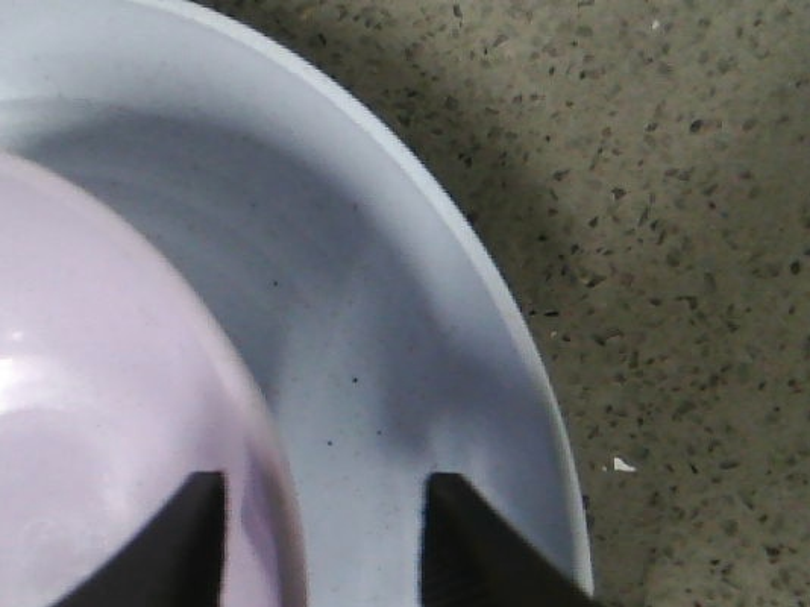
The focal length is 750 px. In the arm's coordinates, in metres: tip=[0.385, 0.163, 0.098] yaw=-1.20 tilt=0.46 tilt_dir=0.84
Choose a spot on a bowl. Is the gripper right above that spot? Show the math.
Bowl: pixel (40, 378)
Spot straight below the gripper: (328, 526)
Gap right in the picture: about -0.064 m
Gap up in the picture: about 0.021 m
Picture right, in the arm's axes = (cos(yaw), sin(yaw)) = (cos(-1.20), sin(-1.20)) = (0.362, -0.932)
Picture up, in the arm's axes = (-sin(yaw), cos(yaw)) = (0.932, 0.362)
Move = gap right * picture right + gap up * picture up = -0.064 * (0.362, -0.932) + 0.021 * (0.932, 0.362) = (-0.004, 0.067) m
New position = tip + move = (0.385, 0.163) + (-0.004, 0.067) = (0.381, 0.230) m
Distance to move = sqrt((-0.004)^2 + 0.067^2) = 0.067 m
Lined up (within 0.02 m)? 0.067 >= 0.02, so no
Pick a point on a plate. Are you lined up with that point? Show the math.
Plate: pixel (369, 314)
Spot straight below the gripper: (328, 526)
Gap right in the picture: about 0.003 m
Gap up in the picture: about 0.035 m
Picture right, in the arm's axes = (cos(yaw), sin(yaw)) = (cos(-1.20), sin(-1.20)) = (0.362, -0.932)
Picture up, in the arm's axes = (-sin(yaw), cos(yaw)) = (0.932, 0.362)
Move = gap right * picture right + gap up * picture up = 0.003 * (0.362, -0.932) + 0.035 * (0.932, 0.362) = (0.034, 0.010) m
New position = tip + move = (0.385, 0.163) + (0.034, 0.010) = (0.419, 0.173) m
Distance to move = sqrt(0.034^2 + 0.010^2) = 0.035 m
Lined up (within 0.02 m)? 0.035 >= 0.02, so no
